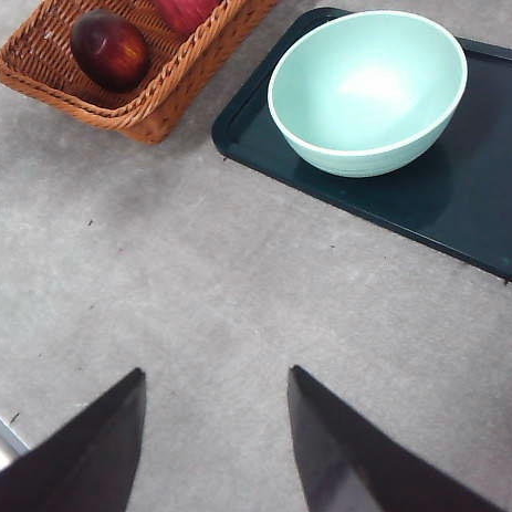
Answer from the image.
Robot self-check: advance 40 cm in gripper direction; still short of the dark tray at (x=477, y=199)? no
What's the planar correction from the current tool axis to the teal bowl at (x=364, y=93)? right: 11.1 cm, up: 5.6 cm
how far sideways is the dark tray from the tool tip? right: 16.6 cm
